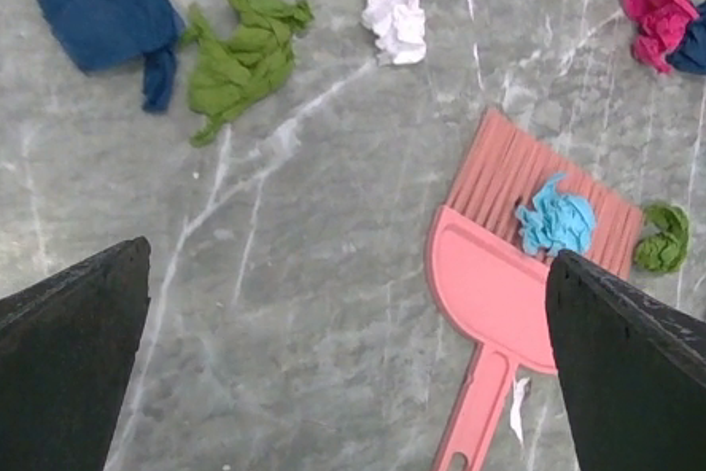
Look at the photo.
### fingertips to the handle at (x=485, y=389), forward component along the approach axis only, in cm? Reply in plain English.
Ignoring sideways offset, the handle at (x=485, y=389) is ahead of the fingertips along the gripper's pointing direction by 5.4 cm.

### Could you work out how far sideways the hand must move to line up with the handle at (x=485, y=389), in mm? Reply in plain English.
The left/right gap between the gripper fingers and the handle at (x=485, y=389) measures 62 mm to the right.

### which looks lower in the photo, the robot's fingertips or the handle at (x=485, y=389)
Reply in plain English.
In the photo, the handle at (x=485, y=389) appears lower than the robot's fingertips.

